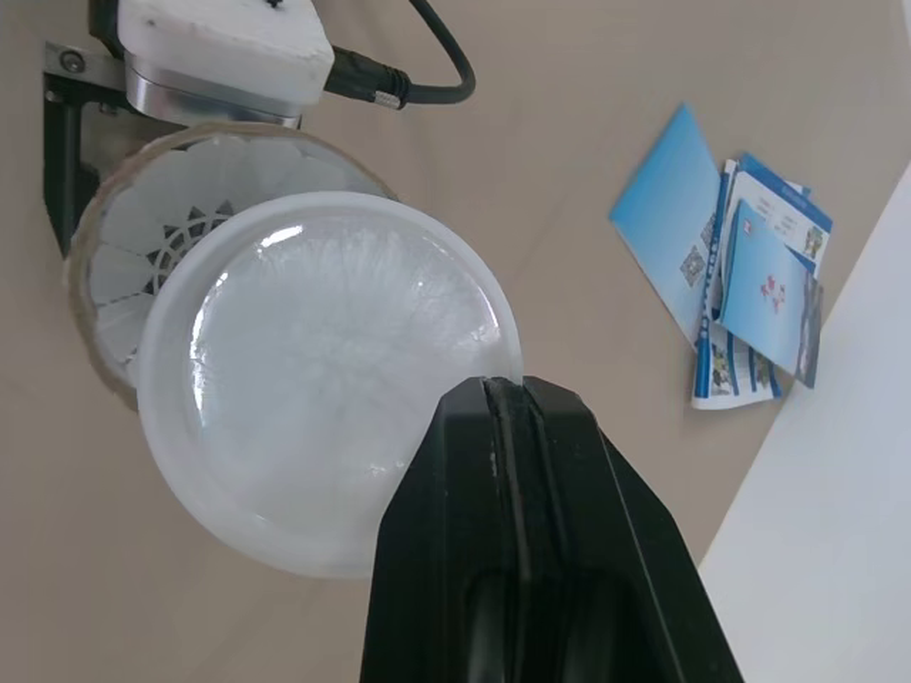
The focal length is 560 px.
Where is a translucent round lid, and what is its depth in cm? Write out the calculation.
Location: (320, 376)
Edges: (197, 519), (430, 218)
Span in the image = √((430 − 197)² + (519 − 218)²) = 381 px
Physical span ≈ 7.0 cm
Depth = focal length × physical span / span in the image = 560 × 7.0 / 381 = 10.3 cm
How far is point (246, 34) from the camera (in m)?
0.132
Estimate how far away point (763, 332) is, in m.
0.474
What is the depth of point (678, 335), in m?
0.438
